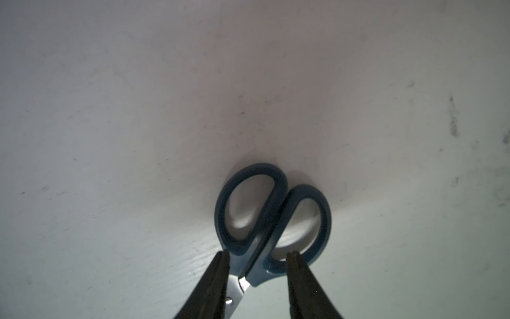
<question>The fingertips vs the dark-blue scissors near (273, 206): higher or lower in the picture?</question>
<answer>lower</answer>
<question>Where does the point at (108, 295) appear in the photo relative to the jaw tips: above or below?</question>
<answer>below</answer>
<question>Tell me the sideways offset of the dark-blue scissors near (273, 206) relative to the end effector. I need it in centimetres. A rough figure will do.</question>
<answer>1 centimetre right</answer>
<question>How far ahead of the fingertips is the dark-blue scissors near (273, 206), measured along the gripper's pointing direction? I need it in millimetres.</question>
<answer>21 millimetres</answer>
